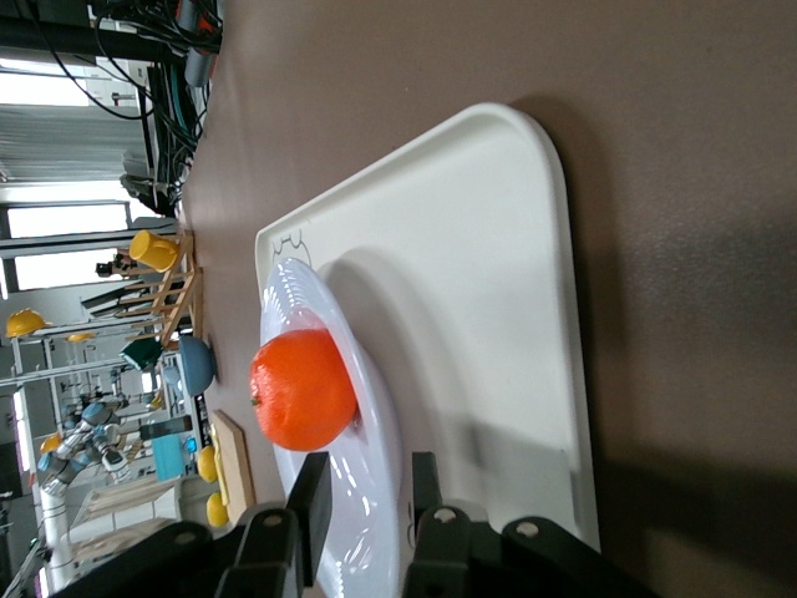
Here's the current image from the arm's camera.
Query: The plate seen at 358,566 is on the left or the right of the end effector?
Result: Left.
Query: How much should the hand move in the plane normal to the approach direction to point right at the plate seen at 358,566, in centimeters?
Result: 1.4 cm left, 11.0 cm down.
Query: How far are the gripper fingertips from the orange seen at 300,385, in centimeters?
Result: 11.7 cm.
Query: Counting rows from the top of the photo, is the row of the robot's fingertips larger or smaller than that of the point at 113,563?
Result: Smaller.
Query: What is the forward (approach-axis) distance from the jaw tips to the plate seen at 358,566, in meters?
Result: 0.107 m.
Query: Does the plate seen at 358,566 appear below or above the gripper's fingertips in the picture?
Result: Below.
